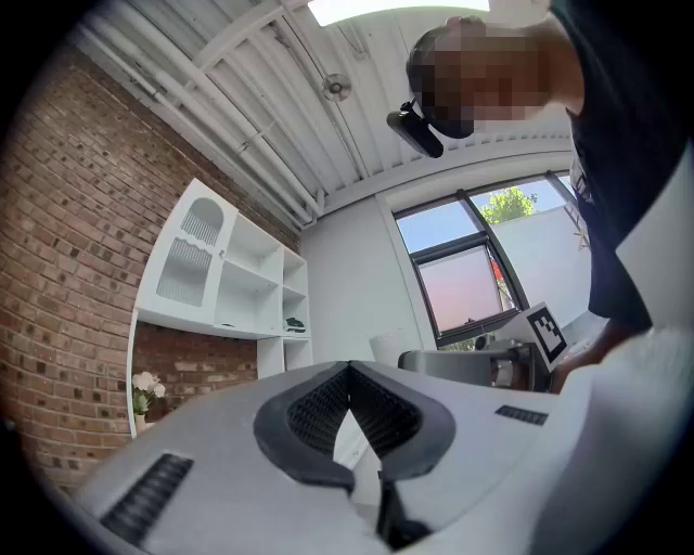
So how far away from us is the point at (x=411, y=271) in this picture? About 138.5 cm from the camera.
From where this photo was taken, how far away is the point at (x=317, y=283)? That's 173.4 cm.
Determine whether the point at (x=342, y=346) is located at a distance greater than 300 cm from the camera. no
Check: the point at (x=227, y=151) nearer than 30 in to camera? no
